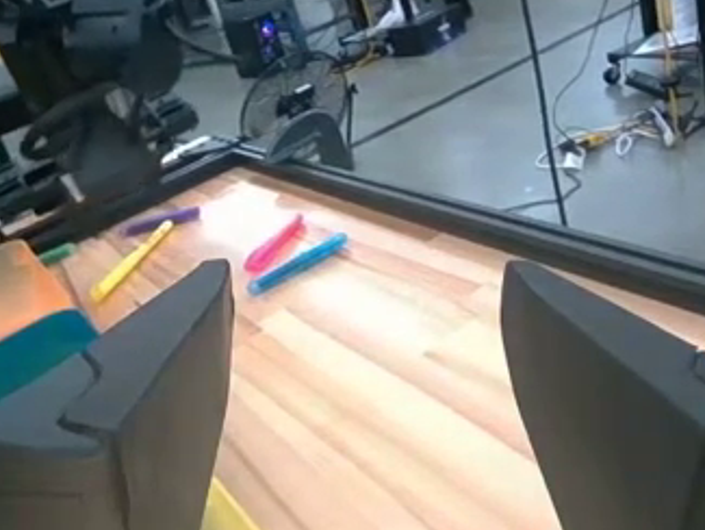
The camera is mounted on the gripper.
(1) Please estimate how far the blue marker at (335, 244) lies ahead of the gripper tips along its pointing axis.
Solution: 40.1 cm
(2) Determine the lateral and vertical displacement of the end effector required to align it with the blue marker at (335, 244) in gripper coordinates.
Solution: right by 1.2 cm / down by 19.2 cm
